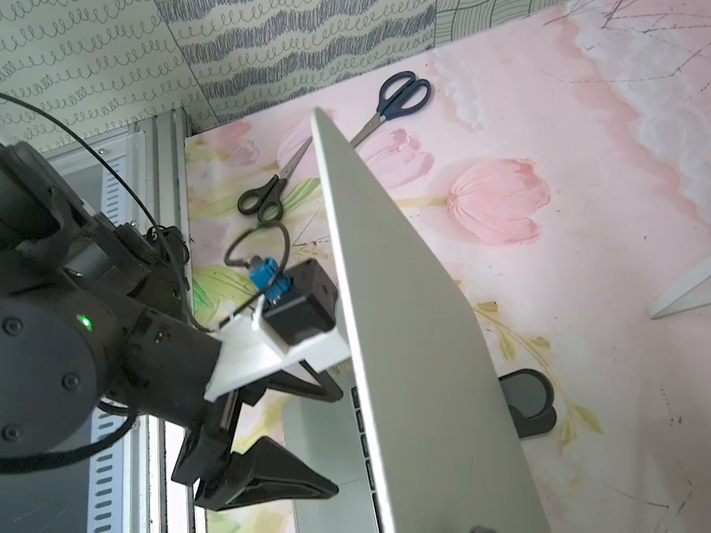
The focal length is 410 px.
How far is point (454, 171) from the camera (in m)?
0.486
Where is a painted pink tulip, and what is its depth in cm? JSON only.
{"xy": [497, 195], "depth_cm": 46.3}
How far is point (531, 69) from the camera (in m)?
0.516
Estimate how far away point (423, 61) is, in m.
0.558
